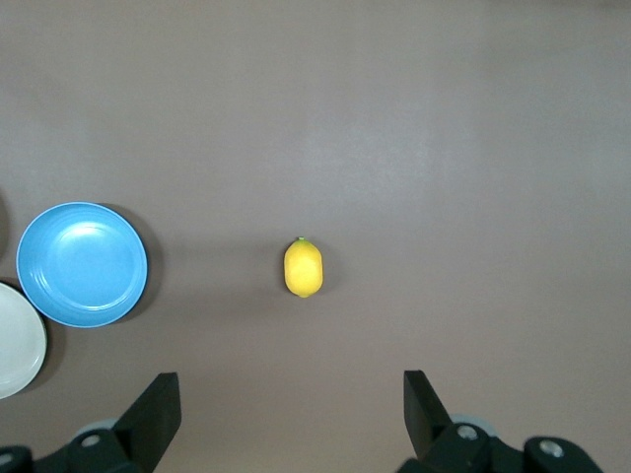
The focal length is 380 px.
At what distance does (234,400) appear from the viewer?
2.123 ft

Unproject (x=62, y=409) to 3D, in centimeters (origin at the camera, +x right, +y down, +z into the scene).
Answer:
(-43.3, 29.1, 64.1)

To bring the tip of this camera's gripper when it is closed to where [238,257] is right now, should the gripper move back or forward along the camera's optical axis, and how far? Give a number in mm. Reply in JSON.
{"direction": "forward", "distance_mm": 460}

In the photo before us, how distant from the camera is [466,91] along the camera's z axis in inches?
23.83

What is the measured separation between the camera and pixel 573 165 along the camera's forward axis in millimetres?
621

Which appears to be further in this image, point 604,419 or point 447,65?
point 604,419

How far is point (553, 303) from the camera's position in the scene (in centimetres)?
64.3

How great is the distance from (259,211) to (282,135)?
12.6 centimetres

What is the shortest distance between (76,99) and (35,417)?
53.4 centimetres

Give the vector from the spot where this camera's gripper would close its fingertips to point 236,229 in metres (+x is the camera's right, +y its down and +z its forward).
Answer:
(-0.122, -0.074, 0.455)

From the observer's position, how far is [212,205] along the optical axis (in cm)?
61.4

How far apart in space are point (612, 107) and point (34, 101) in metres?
0.923

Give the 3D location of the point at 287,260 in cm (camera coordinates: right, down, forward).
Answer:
(-4.7, 3.4, 58.2)

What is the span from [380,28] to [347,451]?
707 millimetres

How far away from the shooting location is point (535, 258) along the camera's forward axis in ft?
2.084

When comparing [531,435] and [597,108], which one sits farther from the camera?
[531,435]

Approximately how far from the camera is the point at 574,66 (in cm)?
60.5

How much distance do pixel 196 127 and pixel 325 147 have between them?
0.207 meters

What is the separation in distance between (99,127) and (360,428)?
0.658 m

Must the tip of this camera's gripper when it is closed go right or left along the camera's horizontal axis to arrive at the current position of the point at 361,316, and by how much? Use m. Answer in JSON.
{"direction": "right", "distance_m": 0.083}

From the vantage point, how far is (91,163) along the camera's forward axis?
0.602 m

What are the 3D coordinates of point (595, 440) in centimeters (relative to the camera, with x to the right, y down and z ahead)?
(49.0, 36.0, 67.0)

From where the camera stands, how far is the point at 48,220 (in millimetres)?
592

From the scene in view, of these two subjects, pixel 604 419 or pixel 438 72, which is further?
pixel 604 419

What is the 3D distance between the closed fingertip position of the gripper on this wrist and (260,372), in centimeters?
51.6
